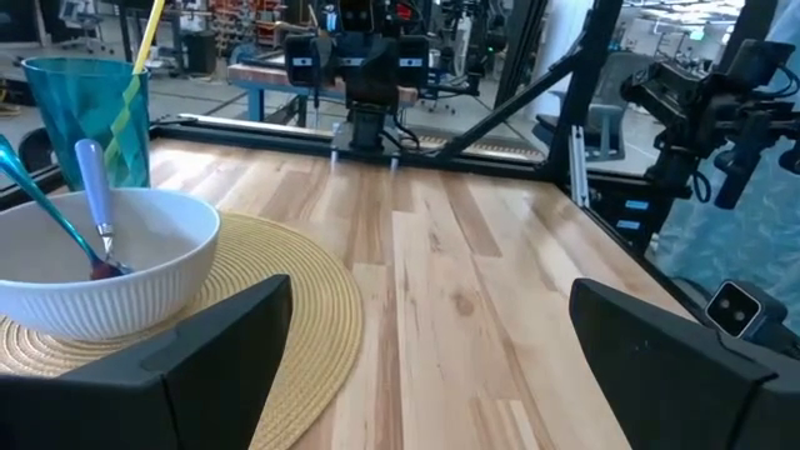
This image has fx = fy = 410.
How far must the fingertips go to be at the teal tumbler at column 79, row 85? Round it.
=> ~41 centimetres
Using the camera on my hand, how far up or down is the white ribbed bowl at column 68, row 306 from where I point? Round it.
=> 7 centimetres down
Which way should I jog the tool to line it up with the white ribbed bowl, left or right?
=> Left
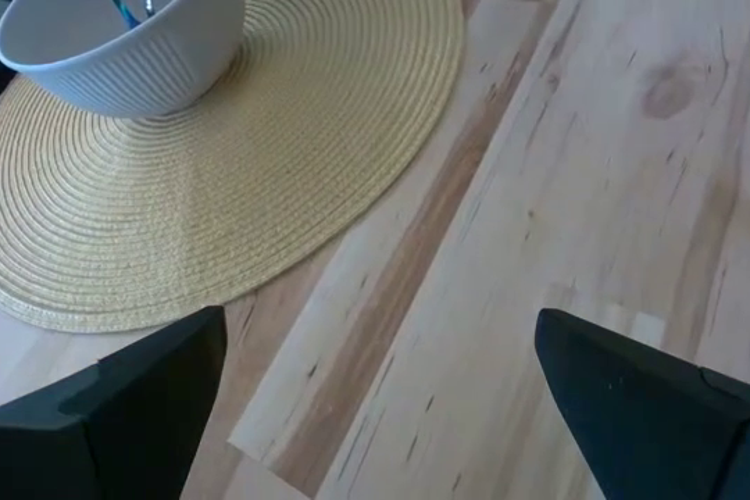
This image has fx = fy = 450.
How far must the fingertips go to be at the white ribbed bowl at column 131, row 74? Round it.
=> ~22 centimetres
